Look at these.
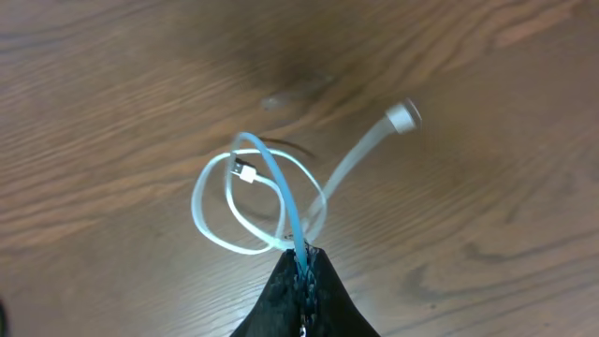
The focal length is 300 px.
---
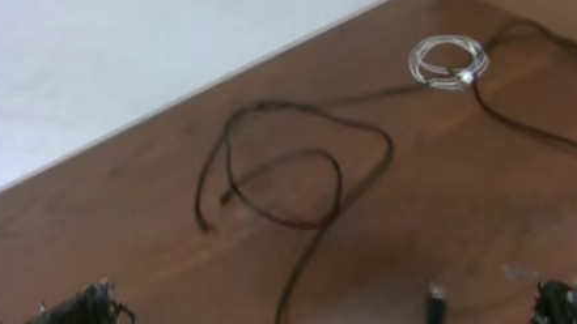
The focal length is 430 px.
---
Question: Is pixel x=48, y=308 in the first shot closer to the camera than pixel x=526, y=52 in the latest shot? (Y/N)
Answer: Y

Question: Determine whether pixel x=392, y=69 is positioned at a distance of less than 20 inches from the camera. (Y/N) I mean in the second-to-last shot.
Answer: Y

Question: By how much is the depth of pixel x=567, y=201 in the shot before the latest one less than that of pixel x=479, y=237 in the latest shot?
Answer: 4.2 inches

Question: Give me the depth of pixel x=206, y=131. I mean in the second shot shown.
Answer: 27.1 inches

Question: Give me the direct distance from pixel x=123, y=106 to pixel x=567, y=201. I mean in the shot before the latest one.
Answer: 19.4 inches

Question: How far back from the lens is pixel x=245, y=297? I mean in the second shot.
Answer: 18.4 inches

